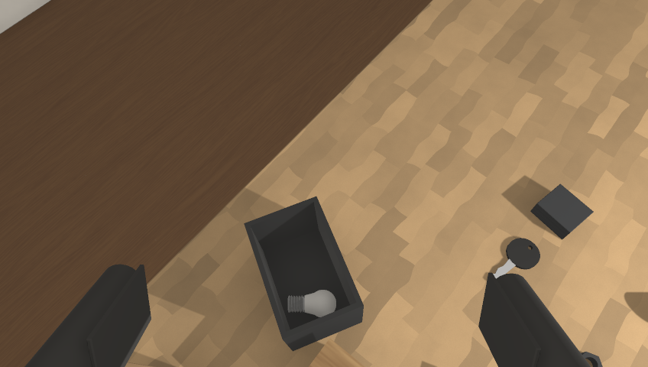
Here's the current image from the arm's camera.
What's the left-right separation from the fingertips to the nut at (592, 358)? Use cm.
21.1 centimeters right or so.
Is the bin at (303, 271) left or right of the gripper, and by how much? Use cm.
That's 1.5 centimeters left.
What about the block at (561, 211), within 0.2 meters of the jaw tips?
Nope.
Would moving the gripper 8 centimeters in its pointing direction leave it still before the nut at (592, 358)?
Yep.
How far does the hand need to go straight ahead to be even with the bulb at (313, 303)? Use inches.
Around 7.7 inches to go.
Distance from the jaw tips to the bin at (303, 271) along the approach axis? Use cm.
I'd say 23.4 centimeters.
